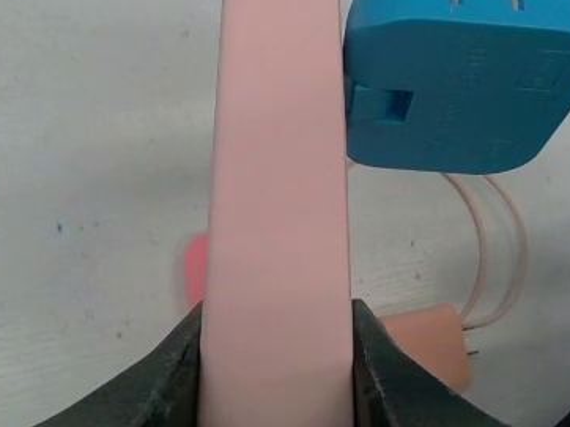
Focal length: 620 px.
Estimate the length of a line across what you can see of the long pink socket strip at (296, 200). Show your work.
True size ≈ 2.5 cm
Edge pixels: (211, 200), (345, 200)
Size in the image = 345 − 211 = 134 px
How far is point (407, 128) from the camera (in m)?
0.15
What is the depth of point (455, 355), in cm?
29.5
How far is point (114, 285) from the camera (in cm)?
30.6
